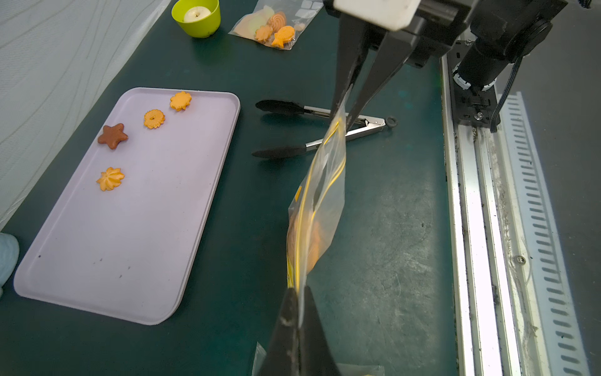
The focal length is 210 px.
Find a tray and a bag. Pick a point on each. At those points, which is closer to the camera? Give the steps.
Tray: pixel (107, 261), depth ≈ 32.0 cm
Bag: pixel (274, 13), depth ≈ 52.5 cm
Compare the depths: 32.0 < 52.5
Closer to the camera: tray
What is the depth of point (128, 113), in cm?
43.7
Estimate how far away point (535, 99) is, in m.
0.37
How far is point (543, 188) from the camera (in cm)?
31.2
